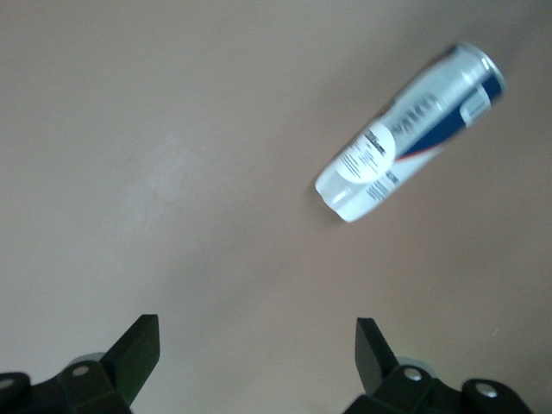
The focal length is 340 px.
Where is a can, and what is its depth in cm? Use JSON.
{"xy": [459, 85], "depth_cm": 32.4}
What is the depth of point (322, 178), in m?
0.396
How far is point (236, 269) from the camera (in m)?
0.498
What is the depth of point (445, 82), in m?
0.329
